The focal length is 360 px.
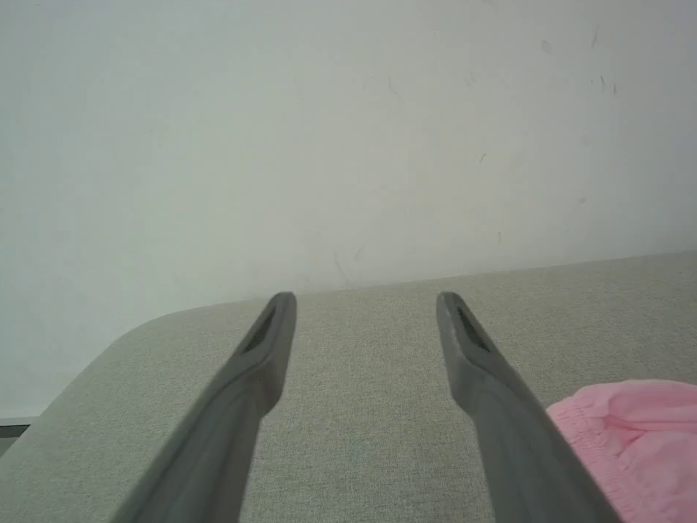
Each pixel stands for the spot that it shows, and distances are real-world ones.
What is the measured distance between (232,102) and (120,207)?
256 millimetres

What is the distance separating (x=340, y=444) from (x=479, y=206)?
0.416 metres

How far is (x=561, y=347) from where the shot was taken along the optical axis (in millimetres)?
286

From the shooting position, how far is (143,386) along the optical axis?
0.363 m

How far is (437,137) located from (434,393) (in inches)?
14.40

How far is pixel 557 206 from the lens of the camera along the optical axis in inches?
20.94

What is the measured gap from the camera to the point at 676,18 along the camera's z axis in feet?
1.313

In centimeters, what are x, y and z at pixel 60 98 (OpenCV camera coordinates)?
(-40.8, -23.2, 52.5)

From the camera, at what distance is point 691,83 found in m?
0.432

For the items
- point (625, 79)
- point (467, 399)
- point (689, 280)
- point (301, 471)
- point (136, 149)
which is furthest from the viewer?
point (136, 149)

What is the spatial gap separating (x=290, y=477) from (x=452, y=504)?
102 mm

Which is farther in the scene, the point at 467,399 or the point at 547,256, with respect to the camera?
the point at 547,256

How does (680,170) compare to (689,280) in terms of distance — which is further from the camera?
(680,170)

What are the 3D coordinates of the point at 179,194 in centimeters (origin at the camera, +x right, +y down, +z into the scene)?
(-26.1, -10.4, 57.9)

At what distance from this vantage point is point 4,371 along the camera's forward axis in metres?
0.806

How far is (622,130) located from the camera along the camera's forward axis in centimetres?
47.1

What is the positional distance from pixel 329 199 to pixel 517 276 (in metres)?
0.295

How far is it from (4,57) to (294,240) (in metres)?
0.473

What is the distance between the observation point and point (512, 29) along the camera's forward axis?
431mm

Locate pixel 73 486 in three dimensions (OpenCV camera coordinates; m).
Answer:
(-0.200, 0.164, 0.273)

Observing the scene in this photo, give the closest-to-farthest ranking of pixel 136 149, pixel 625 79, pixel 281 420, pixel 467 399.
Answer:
pixel 467 399, pixel 281 420, pixel 625 79, pixel 136 149

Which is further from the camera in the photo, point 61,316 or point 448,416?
point 61,316

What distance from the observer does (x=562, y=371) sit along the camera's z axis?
262mm
